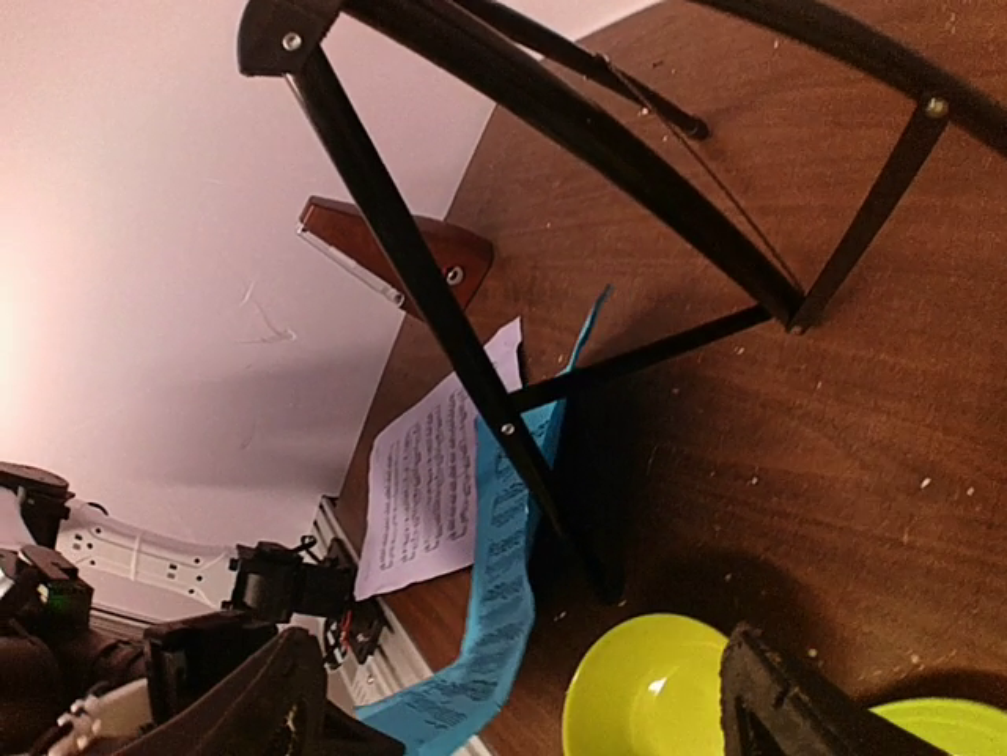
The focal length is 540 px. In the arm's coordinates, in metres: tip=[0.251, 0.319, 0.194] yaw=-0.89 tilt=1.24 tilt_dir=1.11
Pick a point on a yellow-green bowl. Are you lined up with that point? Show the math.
Yellow-green bowl: pixel (645, 689)
Where the gripper would land if it went straight down: (839, 643)
Error right in the image ≈ -0.103 m
Error up in the image ≈ -0.004 m
Image right, in the arm's axes = (cos(yaw), sin(yaw)) = (cos(-0.89), sin(-0.89)) = (0.629, -0.777)
Image up, in the arm's axes = (-sin(yaw), cos(yaw)) = (0.777, 0.629)
Move = error right × image right + error up × image up = -0.103 × (0.629, -0.777) + (-0.004) × (0.777, 0.629) = (-0.068, 0.078) m
Target = tip + move = (0.251, 0.319) + (-0.068, 0.078) = (0.183, 0.397) m
Length of the move = √((-0.068)² + 0.078²) = 0.103 m
Lined up (within 0.02 m)? 0.103 ≥ 0.02, so no
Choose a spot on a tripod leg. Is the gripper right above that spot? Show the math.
Tripod leg: pixel (529, 32)
Where the gripper would land if it went straight down: (839, 643)
Error right in the image ≈ 0.019 m (measured parallel to the ground, though from here the point appears left of the landing spot)
Error up in the image ≈ 0.269 m
Image right, in the arm's axes = (cos(yaw), sin(yaw)) = (cos(-0.89), sin(-0.89)) = (0.629, -0.777)
Image up, in the arm's axes = (-sin(yaw), cos(yaw)) = (0.777, 0.629)
Move = error right × image right + error up × image up = 0.019 × (0.629, -0.777) + 0.269 × (0.777, 0.629) = (0.221, 0.154) m
Target = tip + move = (0.251, 0.319) + (0.221, 0.154) = (0.472, 0.473) m
Length of the move = √(0.221² + 0.154²) = 0.269 m
Lined up (within 0.02 m)? 0.269 ≥ 0.02, so no
